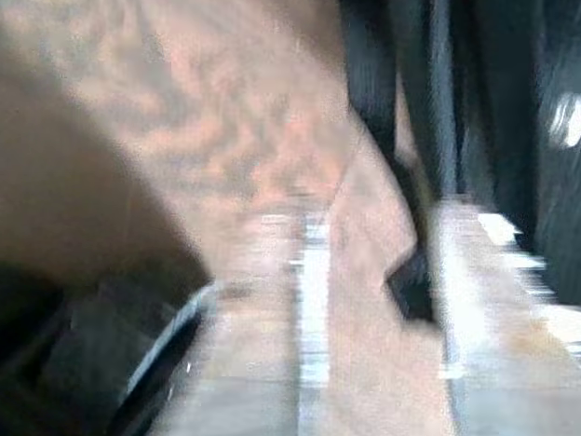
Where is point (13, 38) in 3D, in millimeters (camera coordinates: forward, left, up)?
(421, 186, 120)

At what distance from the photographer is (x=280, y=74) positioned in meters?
0.342

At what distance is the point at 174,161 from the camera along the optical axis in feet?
1.351

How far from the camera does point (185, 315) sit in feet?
1.279

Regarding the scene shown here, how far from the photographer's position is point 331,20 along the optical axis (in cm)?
31.3

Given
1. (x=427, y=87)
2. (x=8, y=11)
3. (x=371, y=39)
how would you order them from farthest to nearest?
(x=8, y=11), (x=371, y=39), (x=427, y=87)

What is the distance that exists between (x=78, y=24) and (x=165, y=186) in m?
0.115

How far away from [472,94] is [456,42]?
0.046 feet

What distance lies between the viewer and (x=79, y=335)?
35.9 cm

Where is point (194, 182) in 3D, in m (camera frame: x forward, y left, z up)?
(0.413, 0.065, 0.024)

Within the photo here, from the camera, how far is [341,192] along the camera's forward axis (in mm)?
362

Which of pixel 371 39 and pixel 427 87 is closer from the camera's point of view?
pixel 427 87

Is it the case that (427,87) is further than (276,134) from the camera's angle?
No

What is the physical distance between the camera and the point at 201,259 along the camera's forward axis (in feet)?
1.470

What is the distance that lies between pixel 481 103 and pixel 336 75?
18.2 centimetres

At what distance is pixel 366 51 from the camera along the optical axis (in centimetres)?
30.3

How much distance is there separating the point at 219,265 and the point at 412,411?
0.584 feet

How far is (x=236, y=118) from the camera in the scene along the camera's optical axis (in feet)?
1.216

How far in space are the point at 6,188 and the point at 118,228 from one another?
0.113 meters

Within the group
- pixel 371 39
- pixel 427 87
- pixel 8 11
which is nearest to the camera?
pixel 427 87

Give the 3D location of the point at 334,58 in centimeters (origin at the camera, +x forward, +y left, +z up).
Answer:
(32.2, -2.4, 8.4)

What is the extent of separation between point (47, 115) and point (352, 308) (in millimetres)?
259

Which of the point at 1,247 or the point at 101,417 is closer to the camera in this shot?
the point at 101,417
